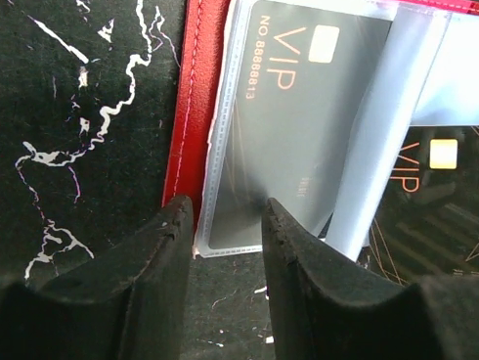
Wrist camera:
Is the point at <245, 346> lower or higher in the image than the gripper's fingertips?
Lower
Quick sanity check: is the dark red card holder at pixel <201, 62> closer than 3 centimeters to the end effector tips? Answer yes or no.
No
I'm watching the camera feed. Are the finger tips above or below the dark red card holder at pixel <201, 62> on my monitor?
Below
